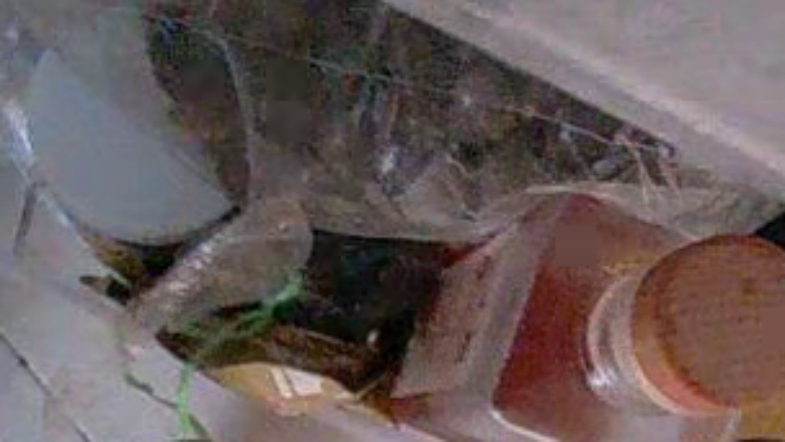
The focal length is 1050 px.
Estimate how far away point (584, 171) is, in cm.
22.1
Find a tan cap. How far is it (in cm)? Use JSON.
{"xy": [726, 306], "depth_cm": 19.0}
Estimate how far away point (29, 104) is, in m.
0.365
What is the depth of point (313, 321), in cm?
33.3
